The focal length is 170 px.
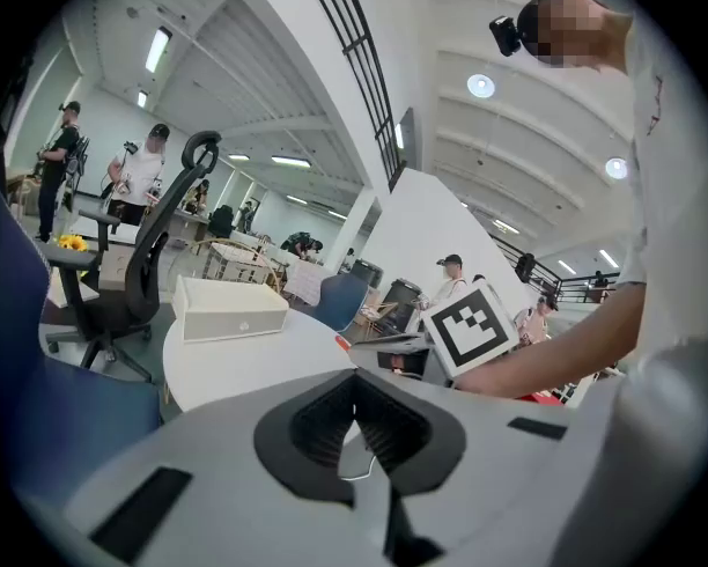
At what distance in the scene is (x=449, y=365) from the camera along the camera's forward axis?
13.2 cm

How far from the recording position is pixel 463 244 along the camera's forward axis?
3283mm

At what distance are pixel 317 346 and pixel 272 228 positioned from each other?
610.5cm

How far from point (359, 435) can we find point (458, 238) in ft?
12.999

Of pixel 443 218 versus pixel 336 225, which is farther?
pixel 336 225

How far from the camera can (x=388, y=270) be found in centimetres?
370.9

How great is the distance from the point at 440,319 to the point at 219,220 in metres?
5.197

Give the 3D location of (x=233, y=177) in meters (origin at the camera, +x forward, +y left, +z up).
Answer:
(4.423, 3.845, 3.385)

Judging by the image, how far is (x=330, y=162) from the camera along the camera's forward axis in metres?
3.228

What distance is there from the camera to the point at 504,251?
4.757 metres

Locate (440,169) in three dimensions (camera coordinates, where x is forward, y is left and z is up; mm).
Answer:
(5822, -3414, 4539)

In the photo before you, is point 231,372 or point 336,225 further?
point 336,225

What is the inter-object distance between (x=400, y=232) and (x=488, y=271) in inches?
81.06

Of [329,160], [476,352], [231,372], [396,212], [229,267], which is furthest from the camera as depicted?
[396,212]

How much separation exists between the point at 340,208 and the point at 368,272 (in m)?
3.076

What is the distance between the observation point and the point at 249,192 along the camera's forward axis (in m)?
4.951

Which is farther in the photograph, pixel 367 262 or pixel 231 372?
pixel 367 262

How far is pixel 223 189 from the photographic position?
4.521 meters

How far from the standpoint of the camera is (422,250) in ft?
11.580

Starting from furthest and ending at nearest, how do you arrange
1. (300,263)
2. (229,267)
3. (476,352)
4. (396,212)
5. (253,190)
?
1. (253,190)
2. (396,212)
3. (300,263)
4. (229,267)
5. (476,352)

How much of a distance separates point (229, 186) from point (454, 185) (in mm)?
8129

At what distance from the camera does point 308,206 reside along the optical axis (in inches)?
221.75

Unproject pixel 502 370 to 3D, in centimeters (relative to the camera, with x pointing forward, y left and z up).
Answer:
(13.9, -15.6, -9.2)
